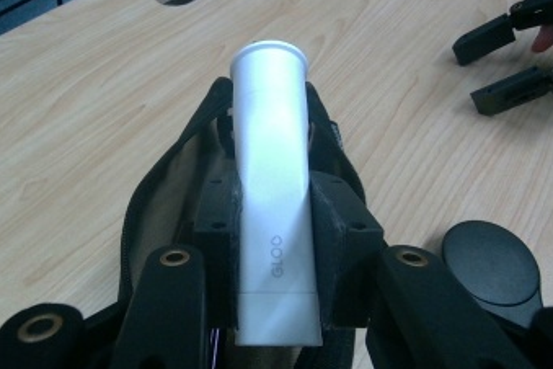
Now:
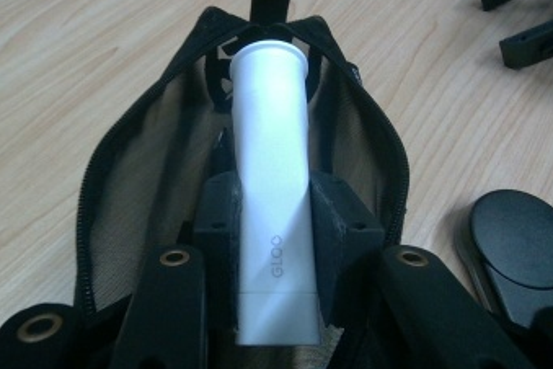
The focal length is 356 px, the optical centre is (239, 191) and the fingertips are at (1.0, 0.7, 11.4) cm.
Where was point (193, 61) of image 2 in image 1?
[207, 122]
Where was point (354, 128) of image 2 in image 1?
[334, 171]
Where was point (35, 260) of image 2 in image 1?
[76, 282]
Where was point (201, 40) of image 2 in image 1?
[213, 105]
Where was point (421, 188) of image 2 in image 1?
[404, 220]
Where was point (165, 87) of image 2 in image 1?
[184, 144]
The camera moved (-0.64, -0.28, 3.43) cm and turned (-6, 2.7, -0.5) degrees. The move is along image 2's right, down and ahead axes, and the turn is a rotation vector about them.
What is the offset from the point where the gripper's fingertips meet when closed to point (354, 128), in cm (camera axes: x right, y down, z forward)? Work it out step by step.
In image 1: (334, 171)
Lens distortion: small
Without the rotation = (334, 171) rotated by (6, -2.7, 0.5) degrees = (318, 134)
Disparity in x = 318 − 354 = -36 px
Pixels from centre = 318 − 239 = 79 px
Depth = (focal length × move right − pixels from centre × move ahead) / disparity = (356 × (-0.64) − 79 × 3.43) / (-36) = (-227.84 − 270.97) / (-36) = -498.81 / (-36) = 13.9 cm
Right of the camera = (x − centre x) × depth / focal length = (354 − 239) × 13.9 / 356 = 4.5 cm
Down from the camera = (y − centre y) × depth / focal length = (128 − 191) × 13.9 / 356 = -2.5 cm
From the fingertips = (right, down, depth) − fingertips = (4.5, -2.5, 13.9) − (1.0, 0.7, 11.4) = (3.5, -3.2, 2.5) cm
Is that point where the fingertips would close? no
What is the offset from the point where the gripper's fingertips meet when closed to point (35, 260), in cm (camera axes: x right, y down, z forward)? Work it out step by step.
In image 1: (76, 282)
Lens distortion: small
Without the rotation = (76, 282) rotated by (6, -2.7, 0.5) degrees = (58, 243)
Disparity in x = 58 − 35 = 23 px
Pixels from centre = 58 − 239 = -181 px
Depth = (focal length × move right − pixels from centre × move ahead) / disparity = (356 × (-0.64) − (-181) × 3.43) / 23 = (-227.84 − (-620.83)) / 23 = 392.99 / 23 = 17.1 cm
Right of the camera = (x − centre x) × depth / focal length = (35 − 239) × 17.1 / 356 = -9.8 cm
Down from the camera = (y − centre y) × depth / focal length = (260 − 191) × 17.1 / 356 = 3.3 cm
From the fingertips = (right, down, depth) − fingertips = (-9.8, 3.3, 17.1) − (1.0, 0.7, 11.4) = (-10.8, 2.6, 5.7) cm
Is that point where the fingertips would close? no
